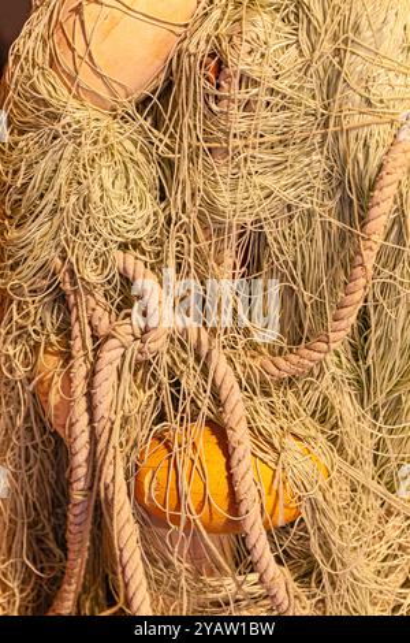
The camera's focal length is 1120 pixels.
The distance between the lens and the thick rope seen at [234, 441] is 972 mm.
